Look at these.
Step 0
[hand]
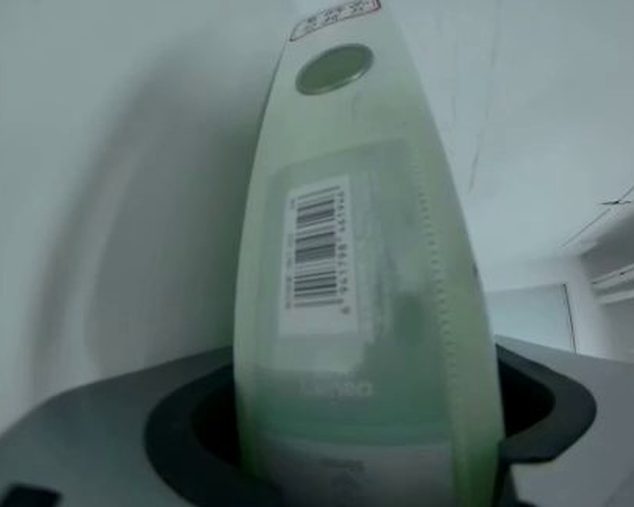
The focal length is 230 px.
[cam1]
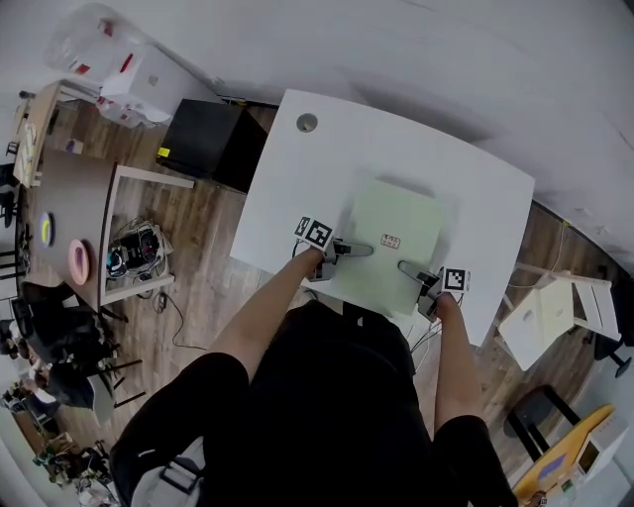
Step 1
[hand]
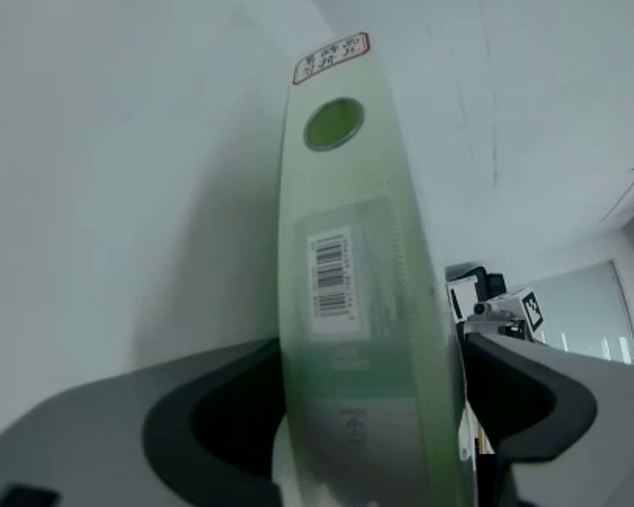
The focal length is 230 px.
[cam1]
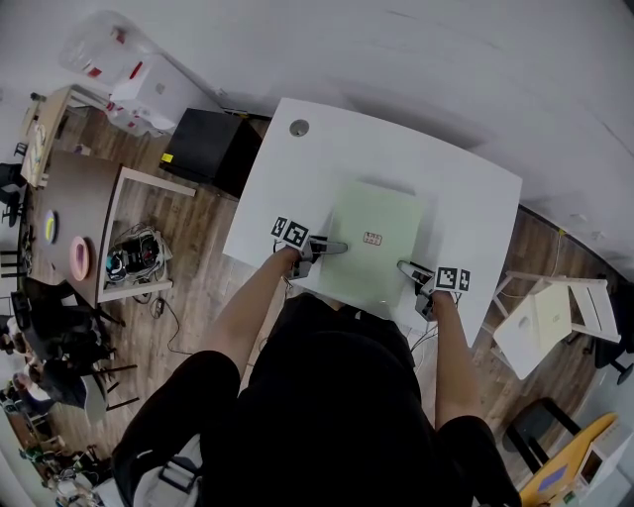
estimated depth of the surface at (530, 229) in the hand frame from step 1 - 1183 millimetres
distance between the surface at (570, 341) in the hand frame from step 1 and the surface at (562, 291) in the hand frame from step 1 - 473 millimetres
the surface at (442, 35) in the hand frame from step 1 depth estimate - 349 millimetres
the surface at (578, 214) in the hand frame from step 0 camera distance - 856 millimetres
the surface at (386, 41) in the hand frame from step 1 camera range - 396 millimetres
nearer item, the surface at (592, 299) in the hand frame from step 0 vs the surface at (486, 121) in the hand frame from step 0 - the surface at (486, 121) in the hand frame from step 0
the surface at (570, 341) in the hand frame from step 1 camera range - 1287 millimetres
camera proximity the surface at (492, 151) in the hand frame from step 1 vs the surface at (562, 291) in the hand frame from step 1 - the surface at (492, 151) in the hand frame from step 1
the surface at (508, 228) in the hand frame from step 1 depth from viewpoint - 1183 millimetres
